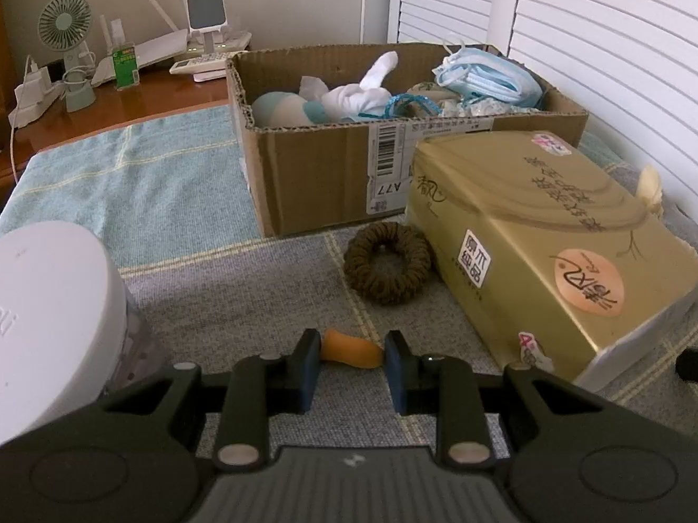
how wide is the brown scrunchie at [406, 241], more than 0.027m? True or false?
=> true
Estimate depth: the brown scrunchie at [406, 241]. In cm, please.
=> I'd say 19.7cm.
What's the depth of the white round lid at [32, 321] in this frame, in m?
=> Roughly 0.089m from the viewpoint.
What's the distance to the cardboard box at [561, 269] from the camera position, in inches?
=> Maybe 4.8in.
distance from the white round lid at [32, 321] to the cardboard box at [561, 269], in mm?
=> approx 176mm
